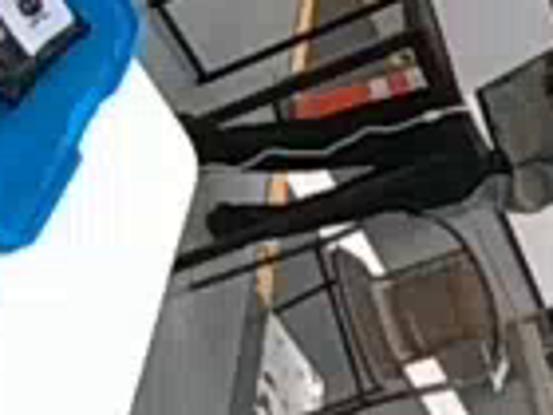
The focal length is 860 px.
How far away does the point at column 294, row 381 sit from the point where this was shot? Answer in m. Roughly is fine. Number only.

2.94

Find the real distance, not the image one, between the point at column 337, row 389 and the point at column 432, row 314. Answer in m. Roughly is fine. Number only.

0.73

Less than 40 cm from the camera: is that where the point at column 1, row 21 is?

Nope.

